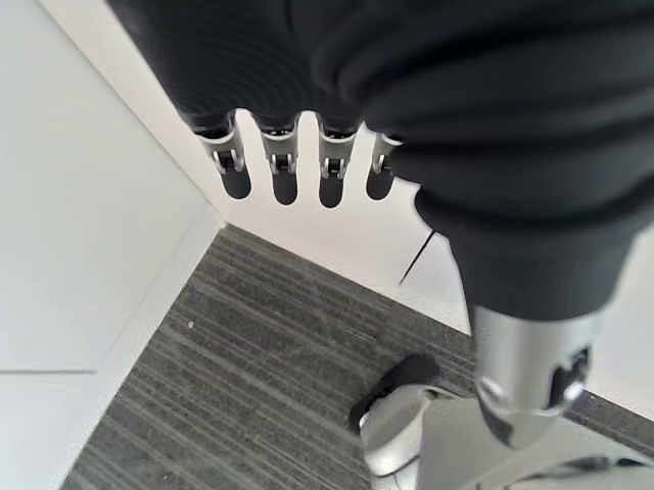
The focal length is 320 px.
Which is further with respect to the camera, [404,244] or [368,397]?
[368,397]

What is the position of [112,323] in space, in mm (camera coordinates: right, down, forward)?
(-388, 104, 561)

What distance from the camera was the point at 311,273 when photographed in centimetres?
65.7

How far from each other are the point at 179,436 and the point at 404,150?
2.320ft

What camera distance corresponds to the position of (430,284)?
20.30 inches

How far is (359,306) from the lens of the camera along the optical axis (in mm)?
628

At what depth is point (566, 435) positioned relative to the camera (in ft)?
0.511

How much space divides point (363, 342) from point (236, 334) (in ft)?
0.833

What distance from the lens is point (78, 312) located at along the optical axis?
1.612 ft

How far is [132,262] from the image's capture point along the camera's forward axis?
0.533 m

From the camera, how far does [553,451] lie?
151 millimetres

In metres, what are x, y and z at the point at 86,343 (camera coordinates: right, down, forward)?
(-0.415, 0.133, 0.534)

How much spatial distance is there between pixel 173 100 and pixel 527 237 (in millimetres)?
91

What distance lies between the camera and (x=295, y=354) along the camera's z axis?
2.017ft

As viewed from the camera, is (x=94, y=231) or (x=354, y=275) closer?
(x=94, y=231)

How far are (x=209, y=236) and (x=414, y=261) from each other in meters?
0.436

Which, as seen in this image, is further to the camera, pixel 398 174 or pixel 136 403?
pixel 136 403
